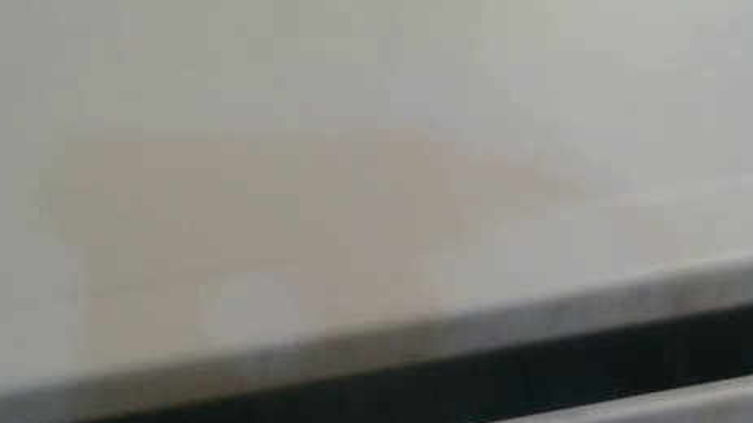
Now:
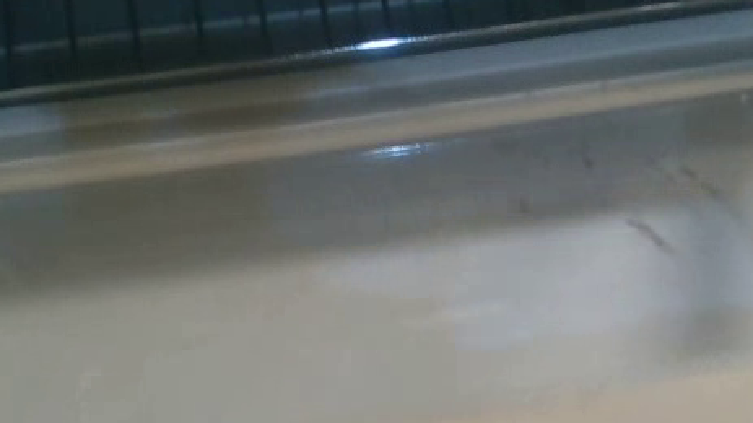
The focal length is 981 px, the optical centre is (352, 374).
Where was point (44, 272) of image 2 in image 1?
out of view
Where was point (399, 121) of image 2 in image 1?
out of view
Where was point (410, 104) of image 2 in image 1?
out of view
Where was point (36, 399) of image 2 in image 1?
out of view
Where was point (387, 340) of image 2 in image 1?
out of view
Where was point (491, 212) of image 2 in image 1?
out of view
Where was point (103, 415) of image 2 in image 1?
out of view
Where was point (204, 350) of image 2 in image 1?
out of view
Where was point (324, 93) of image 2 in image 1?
out of view
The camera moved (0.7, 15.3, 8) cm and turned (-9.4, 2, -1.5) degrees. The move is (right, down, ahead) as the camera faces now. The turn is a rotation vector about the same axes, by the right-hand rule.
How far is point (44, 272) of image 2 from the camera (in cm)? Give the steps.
In image 1: out of view, so can't triangulate
Depth ≈ 38.7 cm
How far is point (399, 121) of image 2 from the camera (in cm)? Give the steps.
In image 1: out of view, so can't triangulate
Depth ≈ 38.9 cm
